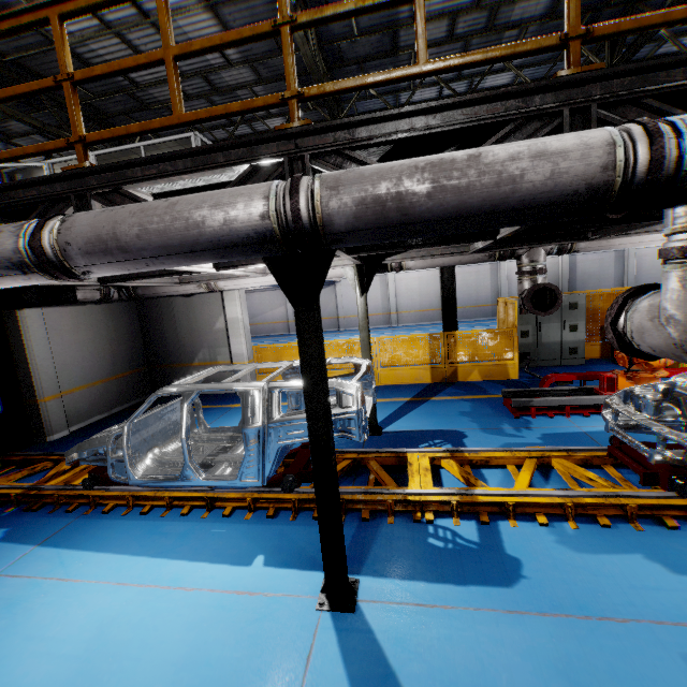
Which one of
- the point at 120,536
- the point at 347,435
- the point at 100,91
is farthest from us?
the point at 100,91

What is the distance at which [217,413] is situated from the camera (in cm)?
930

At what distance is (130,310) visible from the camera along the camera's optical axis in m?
11.2

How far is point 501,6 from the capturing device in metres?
8.09

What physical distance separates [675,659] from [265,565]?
141 inches

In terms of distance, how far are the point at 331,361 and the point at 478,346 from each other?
593 cm

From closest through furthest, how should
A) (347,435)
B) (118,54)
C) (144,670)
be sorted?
(144,670)
(347,435)
(118,54)

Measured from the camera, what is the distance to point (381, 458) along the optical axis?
560 centimetres

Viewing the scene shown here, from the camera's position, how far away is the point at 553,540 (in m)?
3.79

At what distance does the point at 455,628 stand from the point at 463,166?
3592 mm

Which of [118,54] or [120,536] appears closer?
[120,536]

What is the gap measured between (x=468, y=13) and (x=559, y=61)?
4201 mm

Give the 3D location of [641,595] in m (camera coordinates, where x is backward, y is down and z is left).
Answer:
(-3.07, 2.25, -2.66)

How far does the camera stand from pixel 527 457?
5.20 meters

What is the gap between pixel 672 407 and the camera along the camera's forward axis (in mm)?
4918

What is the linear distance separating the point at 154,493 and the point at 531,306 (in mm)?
6874

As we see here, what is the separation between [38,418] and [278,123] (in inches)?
464

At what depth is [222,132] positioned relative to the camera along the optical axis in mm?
12742

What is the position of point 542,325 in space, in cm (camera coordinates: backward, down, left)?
(-1074, -55, -623)

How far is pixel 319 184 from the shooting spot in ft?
7.18

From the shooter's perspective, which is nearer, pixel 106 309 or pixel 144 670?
pixel 144 670

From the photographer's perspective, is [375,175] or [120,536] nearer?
[375,175]

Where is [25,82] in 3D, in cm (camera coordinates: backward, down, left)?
(-885, -674, 820)
